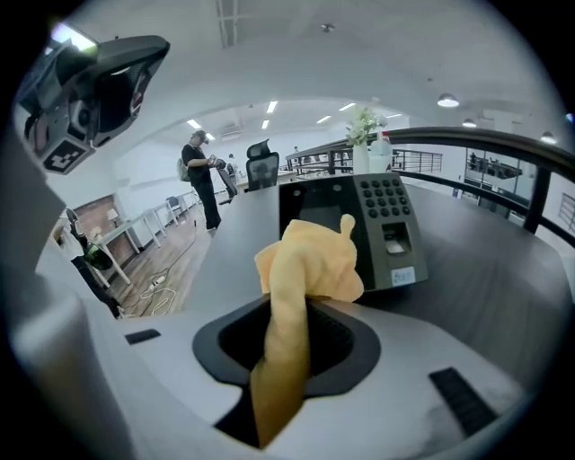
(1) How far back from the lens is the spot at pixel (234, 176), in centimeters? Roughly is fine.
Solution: The spot at pixel (234, 176) sits about 485 cm away.
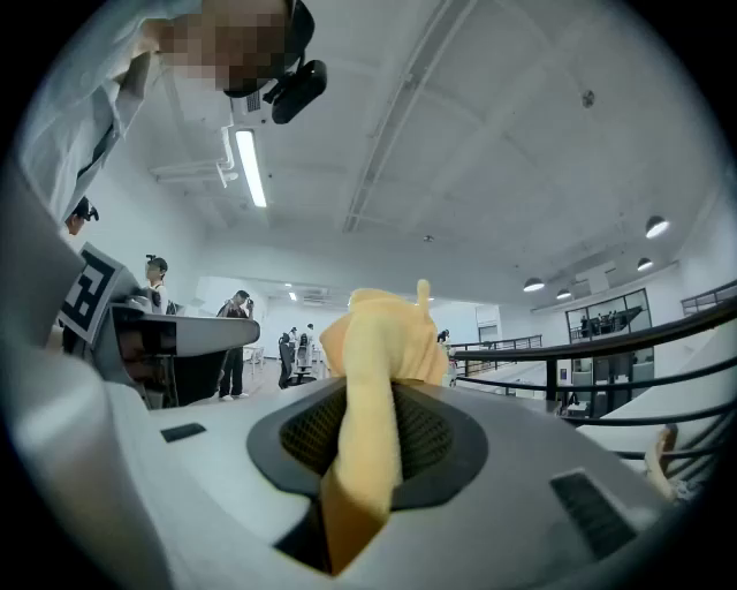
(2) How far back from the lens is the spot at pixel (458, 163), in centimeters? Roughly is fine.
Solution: The spot at pixel (458, 163) sits about 213 cm away.
